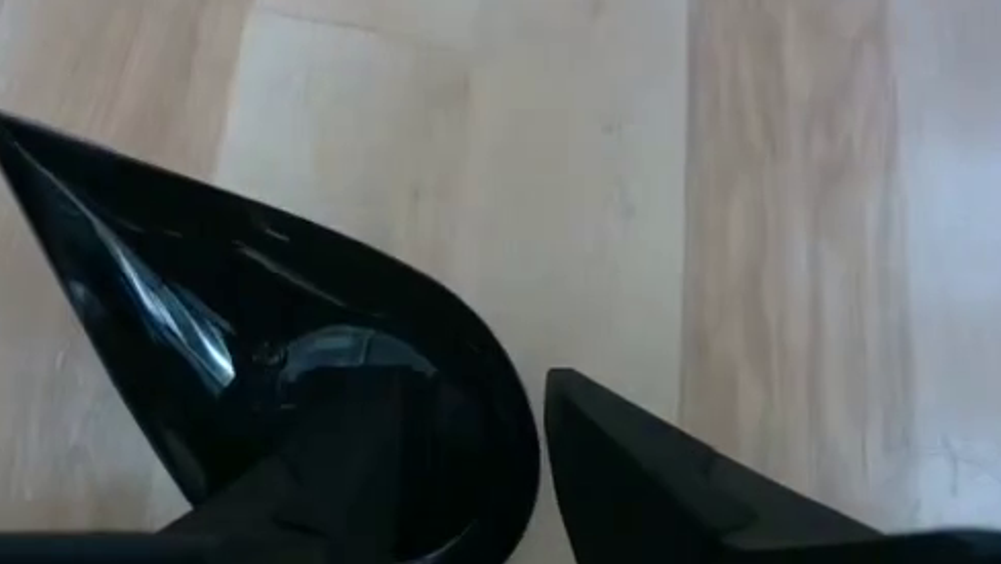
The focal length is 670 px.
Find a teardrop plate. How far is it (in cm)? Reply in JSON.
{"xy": [249, 355], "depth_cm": 9.6}
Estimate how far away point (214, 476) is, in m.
0.10
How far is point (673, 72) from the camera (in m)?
0.13
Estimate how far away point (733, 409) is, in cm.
12.0
